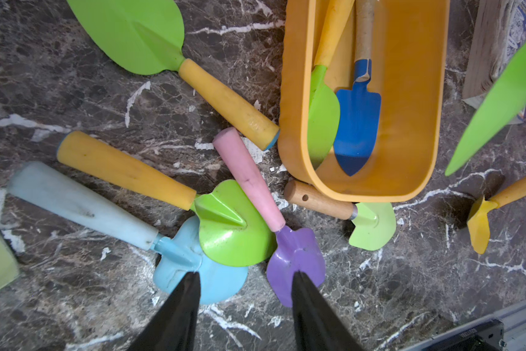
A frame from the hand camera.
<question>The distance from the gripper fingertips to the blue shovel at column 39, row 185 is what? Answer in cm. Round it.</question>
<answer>16cm</answer>
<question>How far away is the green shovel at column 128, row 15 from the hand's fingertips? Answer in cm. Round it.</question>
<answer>20cm</answer>
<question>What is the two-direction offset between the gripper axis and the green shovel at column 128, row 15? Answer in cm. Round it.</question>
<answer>left: 9cm, then up: 12cm</answer>
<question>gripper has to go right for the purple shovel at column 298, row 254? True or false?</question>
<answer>true</answer>
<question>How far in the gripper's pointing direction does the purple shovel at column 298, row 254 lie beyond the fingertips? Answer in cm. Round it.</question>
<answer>9cm</answer>
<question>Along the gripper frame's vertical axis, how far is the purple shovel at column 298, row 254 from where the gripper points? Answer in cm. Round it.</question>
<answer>down: 8cm</answer>
